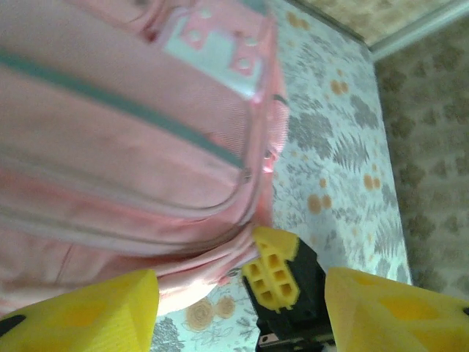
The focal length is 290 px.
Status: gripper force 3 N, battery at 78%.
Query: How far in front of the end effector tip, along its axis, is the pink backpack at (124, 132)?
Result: 12.9 centimetres.
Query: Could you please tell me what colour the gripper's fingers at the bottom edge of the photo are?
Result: The gripper's fingers are yellow.
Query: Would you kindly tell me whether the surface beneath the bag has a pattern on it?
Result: Yes, the surface has a pattern of leaves and round flower-like shapes.
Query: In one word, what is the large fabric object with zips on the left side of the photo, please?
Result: Backpack
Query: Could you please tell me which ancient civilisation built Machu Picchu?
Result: Machu Picchu was built by the Inca civilisation.
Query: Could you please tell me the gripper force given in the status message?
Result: 3 N
